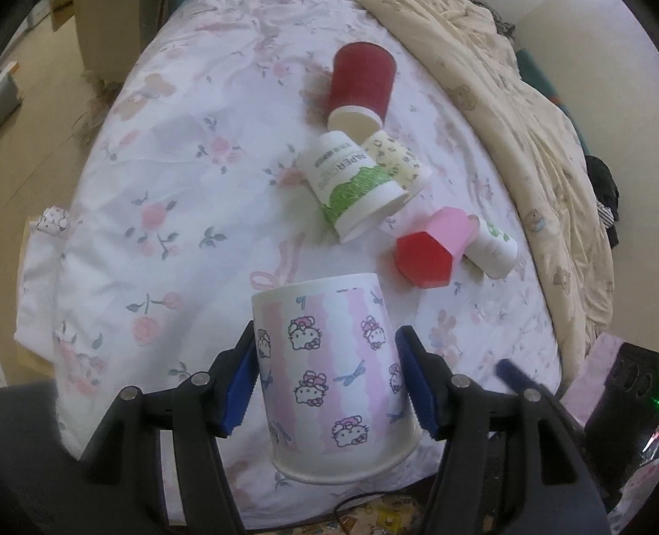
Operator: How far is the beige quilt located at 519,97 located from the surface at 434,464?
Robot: about 1015 millimetres
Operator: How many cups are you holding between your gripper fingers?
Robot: Just one
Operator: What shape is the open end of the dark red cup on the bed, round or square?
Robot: Round
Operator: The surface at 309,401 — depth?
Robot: about 75 millimetres
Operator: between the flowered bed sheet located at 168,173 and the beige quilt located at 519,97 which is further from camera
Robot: the beige quilt
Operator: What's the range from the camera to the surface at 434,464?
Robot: about 244 millimetres
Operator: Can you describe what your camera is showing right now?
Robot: My black gripper with blue pads is holding a Hello Kitty paper cup upside down over a bed with a floral sheet, where several other cups are lying beside a beige quilt.
